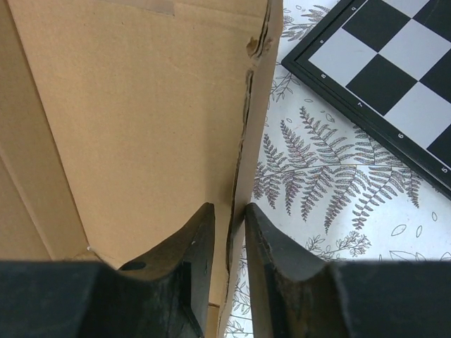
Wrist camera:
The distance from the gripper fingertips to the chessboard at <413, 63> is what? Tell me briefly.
Looks like 178 millimeters.
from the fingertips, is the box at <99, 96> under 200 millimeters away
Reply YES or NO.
YES
